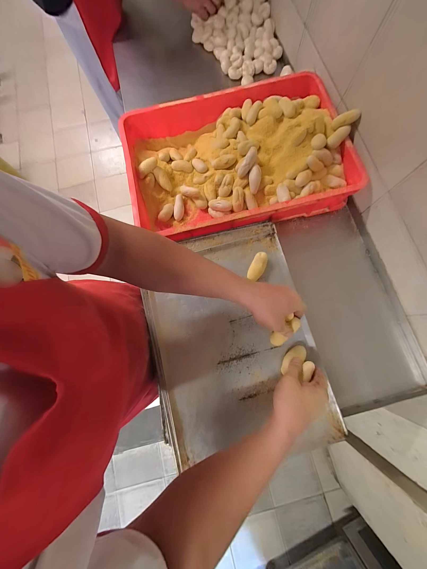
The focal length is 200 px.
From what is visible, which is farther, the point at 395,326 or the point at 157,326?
the point at 395,326

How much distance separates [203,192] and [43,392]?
585mm

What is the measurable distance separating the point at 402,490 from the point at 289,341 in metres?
0.75

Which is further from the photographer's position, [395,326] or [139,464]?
[139,464]

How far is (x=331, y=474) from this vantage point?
4.093 feet

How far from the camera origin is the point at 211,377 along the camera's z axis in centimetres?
43.6

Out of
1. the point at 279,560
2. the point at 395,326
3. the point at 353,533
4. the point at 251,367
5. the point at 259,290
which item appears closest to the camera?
the point at 259,290

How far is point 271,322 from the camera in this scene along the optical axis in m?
0.35

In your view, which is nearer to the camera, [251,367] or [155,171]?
[251,367]

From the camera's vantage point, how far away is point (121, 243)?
11.56 inches

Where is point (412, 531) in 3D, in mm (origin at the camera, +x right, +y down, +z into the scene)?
(664, 824, 675)

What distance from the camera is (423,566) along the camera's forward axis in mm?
669

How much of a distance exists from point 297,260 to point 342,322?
23.8 centimetres

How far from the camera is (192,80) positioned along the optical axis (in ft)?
2.81

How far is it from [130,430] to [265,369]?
129.1 cm

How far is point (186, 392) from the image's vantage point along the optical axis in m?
0.43

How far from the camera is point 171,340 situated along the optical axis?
45.7 cm

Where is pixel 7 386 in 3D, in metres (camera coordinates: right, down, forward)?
(-0.154, 0.076, 0.151)

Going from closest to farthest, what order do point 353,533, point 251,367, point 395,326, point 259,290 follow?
point 259,290 → point 251,367 → point 395,326 → point 353,533

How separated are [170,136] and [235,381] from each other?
77.8cm

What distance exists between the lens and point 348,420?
882 millimetres

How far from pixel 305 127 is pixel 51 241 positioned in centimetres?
66.7

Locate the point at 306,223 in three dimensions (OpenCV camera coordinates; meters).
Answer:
(0.281, -0.184, 0.611)
